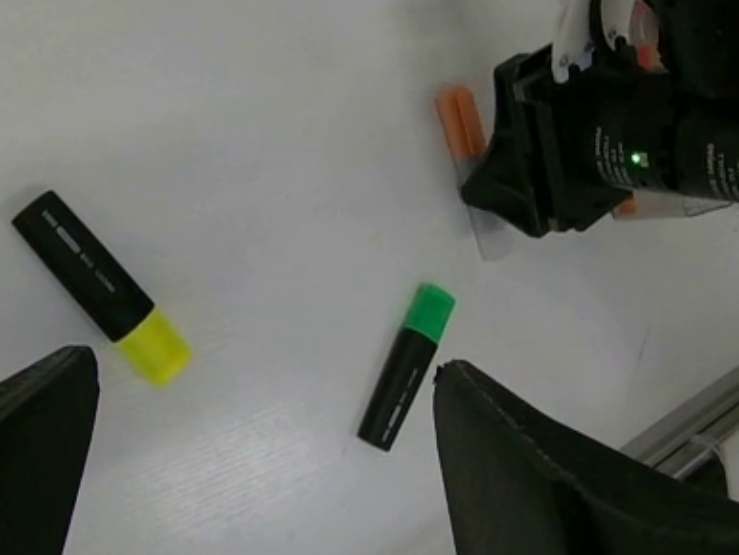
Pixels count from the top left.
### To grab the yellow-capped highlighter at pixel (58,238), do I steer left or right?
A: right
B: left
B

